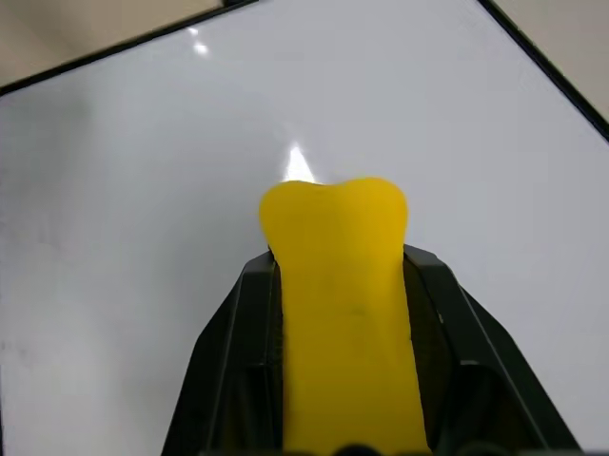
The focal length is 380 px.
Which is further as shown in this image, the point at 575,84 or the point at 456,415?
the point at 575,84

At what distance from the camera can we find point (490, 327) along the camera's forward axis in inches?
2.61

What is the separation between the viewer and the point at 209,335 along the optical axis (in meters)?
0.067

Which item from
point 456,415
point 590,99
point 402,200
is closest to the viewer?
point 456,415

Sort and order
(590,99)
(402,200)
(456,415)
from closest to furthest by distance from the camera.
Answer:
(456,415) → (402,200) → (590,99)

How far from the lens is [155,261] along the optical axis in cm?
11.3

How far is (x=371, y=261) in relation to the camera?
3.39 inches

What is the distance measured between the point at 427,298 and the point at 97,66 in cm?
14.4

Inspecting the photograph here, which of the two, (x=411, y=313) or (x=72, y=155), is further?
(x=72, y=155)

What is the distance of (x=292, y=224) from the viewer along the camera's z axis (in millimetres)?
90

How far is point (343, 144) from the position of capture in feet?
0.408

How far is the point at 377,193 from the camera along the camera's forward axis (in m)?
0.093

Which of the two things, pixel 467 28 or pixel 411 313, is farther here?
pixel 467 28

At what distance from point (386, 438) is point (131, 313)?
0.077 meters

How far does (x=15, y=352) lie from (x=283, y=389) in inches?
3.35

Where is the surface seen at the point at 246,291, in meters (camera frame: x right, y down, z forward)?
(-0.011, 0.013, 0.076)

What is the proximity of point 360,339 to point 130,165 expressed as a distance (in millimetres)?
96

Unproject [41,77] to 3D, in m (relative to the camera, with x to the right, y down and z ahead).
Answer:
(-0.098, -0.057, 0.141)

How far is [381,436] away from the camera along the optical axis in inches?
2.72

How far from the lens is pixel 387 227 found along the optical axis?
0.296ft

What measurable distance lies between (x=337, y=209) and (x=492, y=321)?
1.61 inches

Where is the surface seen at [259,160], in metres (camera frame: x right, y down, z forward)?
(-0.013, -0.022, 0.124)

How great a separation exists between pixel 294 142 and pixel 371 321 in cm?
6.9
